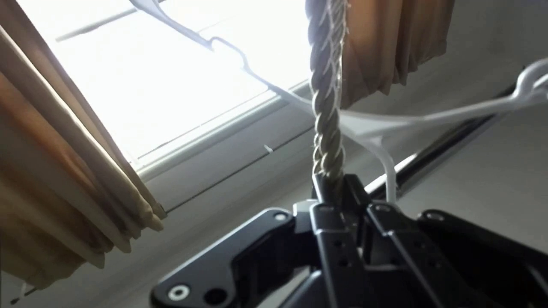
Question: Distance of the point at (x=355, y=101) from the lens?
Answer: 126.0 cm, roughly.

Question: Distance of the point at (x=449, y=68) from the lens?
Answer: 162.5 cm, roughly.

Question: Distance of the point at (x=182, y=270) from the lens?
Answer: 9.0 cm, roughly.

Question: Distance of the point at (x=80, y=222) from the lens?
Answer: 93.1 cm, roughly.

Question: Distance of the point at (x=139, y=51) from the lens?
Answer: 98.7 cm, roughly.

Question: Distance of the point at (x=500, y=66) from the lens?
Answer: 162.6 cm, roughly.

